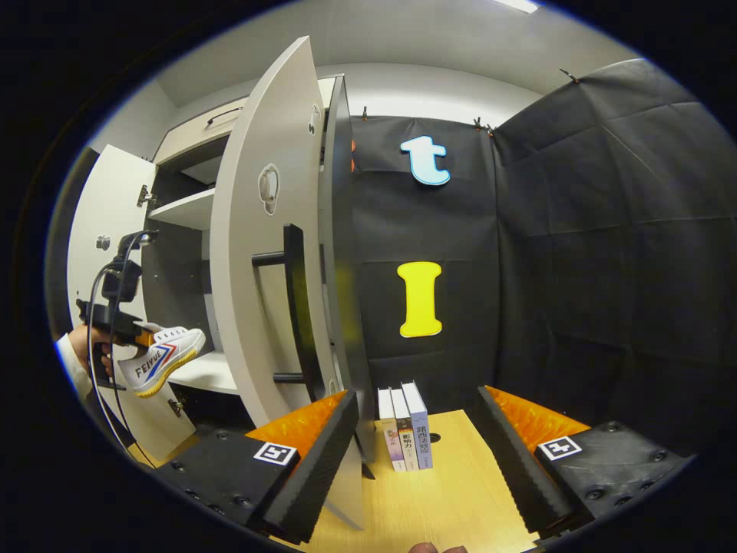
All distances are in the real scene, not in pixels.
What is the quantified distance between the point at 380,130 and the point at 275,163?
3.426 feet

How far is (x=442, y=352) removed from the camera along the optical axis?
0.967 meters

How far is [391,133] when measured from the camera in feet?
3.272

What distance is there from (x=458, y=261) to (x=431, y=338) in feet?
1.260

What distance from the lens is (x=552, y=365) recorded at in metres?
0.653

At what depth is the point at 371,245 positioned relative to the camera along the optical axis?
0.964 meters

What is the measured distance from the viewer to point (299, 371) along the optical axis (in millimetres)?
225

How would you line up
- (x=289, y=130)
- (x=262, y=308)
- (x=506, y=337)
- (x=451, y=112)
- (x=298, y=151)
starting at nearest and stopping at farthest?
(x=262, y=308) < (x=289, y=130) < (x=298, y=151) < (x=506, y=337) < (x=451, y=112)

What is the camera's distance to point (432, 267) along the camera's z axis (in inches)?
38.28

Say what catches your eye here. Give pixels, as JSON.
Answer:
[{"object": "wooden table", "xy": [441, 499]}, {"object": "shoe", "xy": [161, 357]}]

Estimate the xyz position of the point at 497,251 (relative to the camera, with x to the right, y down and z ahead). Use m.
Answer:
(0.568, -0.131, 0.984)

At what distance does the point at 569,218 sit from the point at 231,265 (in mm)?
903

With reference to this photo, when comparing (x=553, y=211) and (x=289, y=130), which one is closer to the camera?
(x=289, y=130)

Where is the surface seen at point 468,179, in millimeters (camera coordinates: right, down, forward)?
(446, -520, 994)

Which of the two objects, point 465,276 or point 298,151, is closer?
point 298,151

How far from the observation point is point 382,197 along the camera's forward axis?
0.971 metres

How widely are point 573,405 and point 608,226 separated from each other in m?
0.695

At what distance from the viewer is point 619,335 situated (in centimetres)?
39.9
